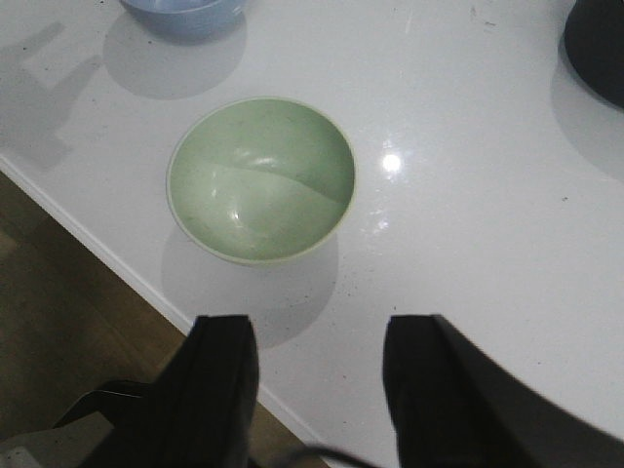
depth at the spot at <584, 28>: 420 mm
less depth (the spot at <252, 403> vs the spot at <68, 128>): the spot at <252, 403>
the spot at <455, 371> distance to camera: 89 mm
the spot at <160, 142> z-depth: 420 mm
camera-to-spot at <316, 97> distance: 439 mm
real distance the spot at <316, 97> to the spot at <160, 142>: 145 mm
